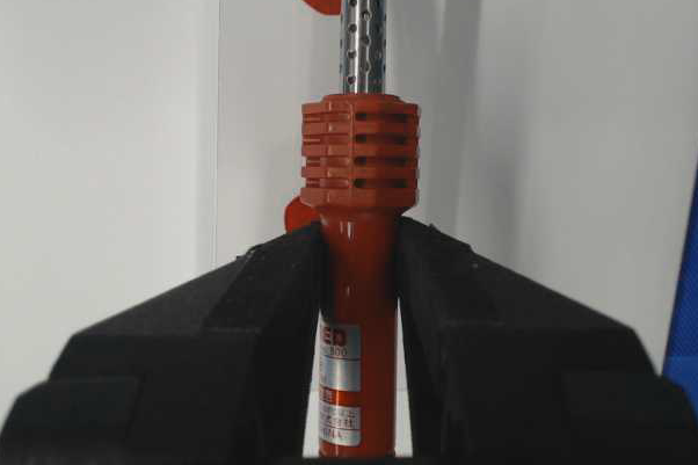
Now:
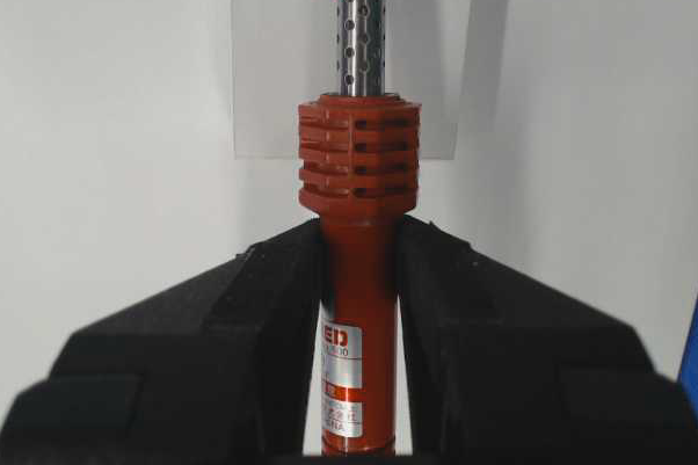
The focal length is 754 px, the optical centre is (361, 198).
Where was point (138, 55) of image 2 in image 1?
[132, 254]
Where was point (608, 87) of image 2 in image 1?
[551, 279]
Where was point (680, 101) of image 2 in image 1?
[616, 290]
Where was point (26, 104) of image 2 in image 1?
[29, 296]
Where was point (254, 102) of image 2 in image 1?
hidden
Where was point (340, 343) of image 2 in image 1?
moved
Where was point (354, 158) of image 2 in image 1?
moved
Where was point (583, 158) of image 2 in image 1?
hidden
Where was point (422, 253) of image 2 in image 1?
on the gripper
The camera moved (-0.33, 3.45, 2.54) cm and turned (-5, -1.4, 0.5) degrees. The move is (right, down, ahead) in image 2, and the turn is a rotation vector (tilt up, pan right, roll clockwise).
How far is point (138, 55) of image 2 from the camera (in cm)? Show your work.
Same point in image 1: (132, 254)
Lens distortion: small
Corrected for the turn = (132, 254) rotated by (5, 1.4, -0.5) degrees = (153, 190)
Shift in y = 190 - 55 = 135 px
Pixels from centre = 190 - 198 = -8 px
Depth = (focal length * move down - pixels from centre * move ahead) / shift = (754 * 3.45 - (-8) * 2.54) / 135 = (2601.3 - (-20.32)) / 135 = 2621.62 / 135 = 19.4 cm
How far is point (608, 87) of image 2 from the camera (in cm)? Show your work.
Same point in image 1: (551, 279)
Lens distortion: small
Corrected for the turn = (551, 279) rotated by (5, 1.4, -0.5) degrees = (570, 211)
Shift in y = 211 - 87 = 124 px
Pixels from centre = 211 - 198 = 13 px
Depth = (focal length * move down - pixels from centre * move ahead) / shift = (754 * 3.45 - 13 * 2.54) / 124 = (2601.3 - 33.02) / 124 = 2568.28 / 124 = 20.7 cm
